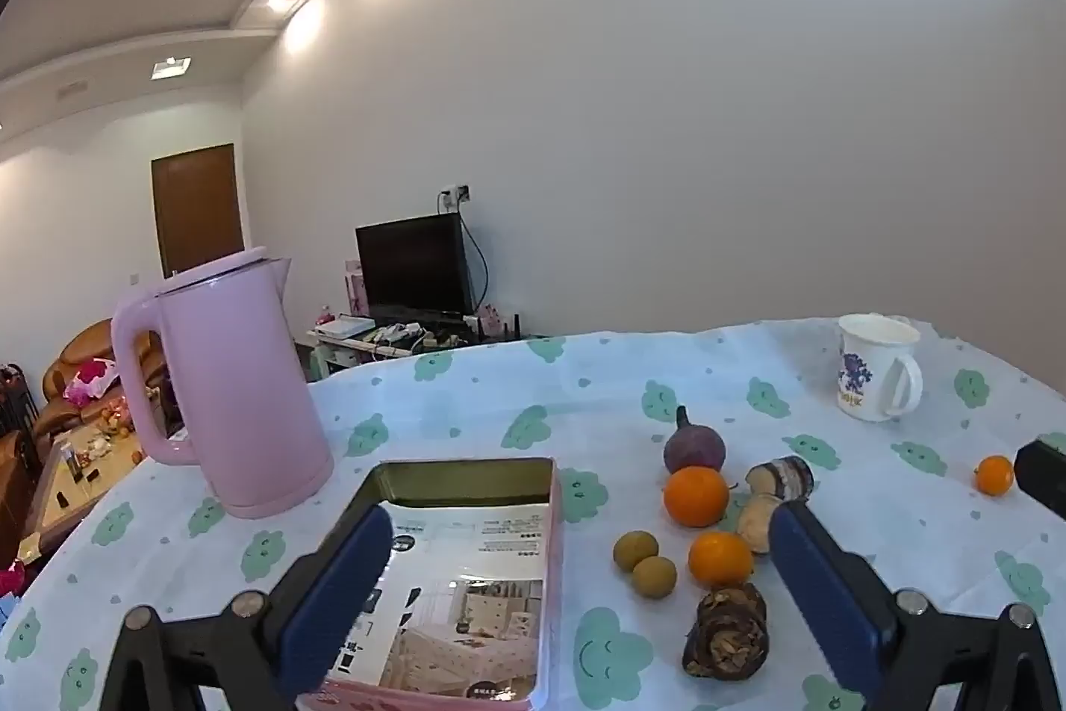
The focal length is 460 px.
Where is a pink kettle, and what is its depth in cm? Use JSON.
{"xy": [257, 438], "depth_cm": 32.1}
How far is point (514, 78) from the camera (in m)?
1.489
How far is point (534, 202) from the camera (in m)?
1.652
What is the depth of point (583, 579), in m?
0.274
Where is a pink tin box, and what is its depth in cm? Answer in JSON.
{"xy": [452, 644], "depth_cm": 22.5}
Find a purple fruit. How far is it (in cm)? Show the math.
Position in the image: (693, 445)
Opposite edges: (670, 437), (725, 455)
Size in the image = √((725 − 670)² + (455 − 437)²) = 58 px
Physical size ≈ 4.6 cm
Depth = focal length × physical size ÷ size in the image = 460 × 4.6 ÷ 58 = 36.5 cm
